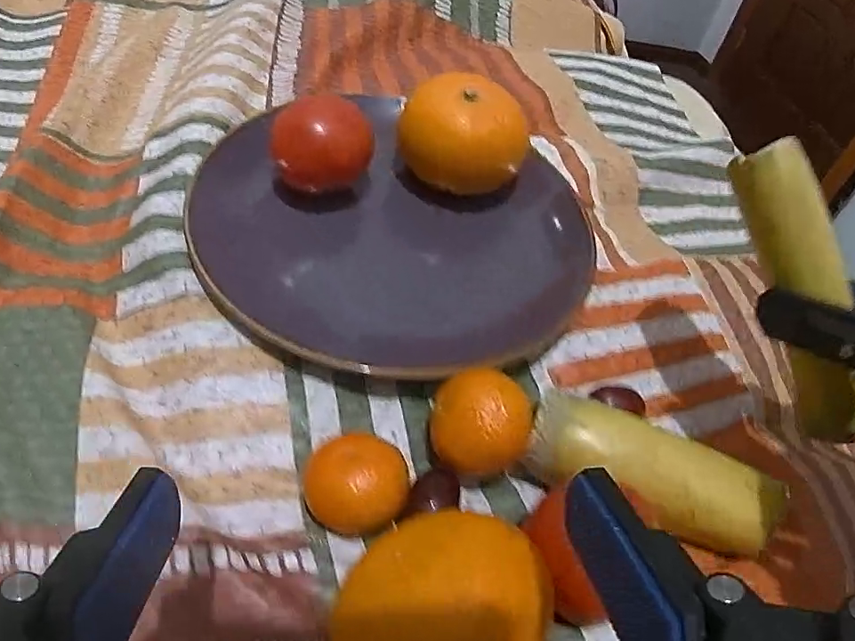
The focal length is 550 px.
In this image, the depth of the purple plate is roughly 9.3 inches.
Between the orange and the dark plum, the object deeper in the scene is the orange.
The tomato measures 1.9 inches across.
